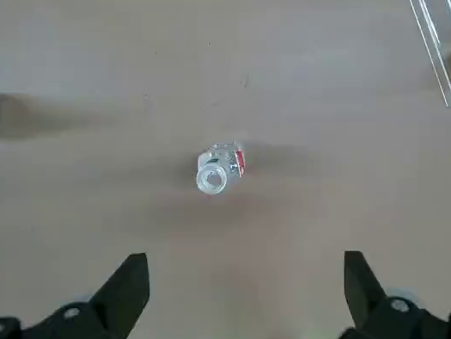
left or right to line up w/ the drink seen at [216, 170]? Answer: left
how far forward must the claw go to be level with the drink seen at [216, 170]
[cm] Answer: 29.0
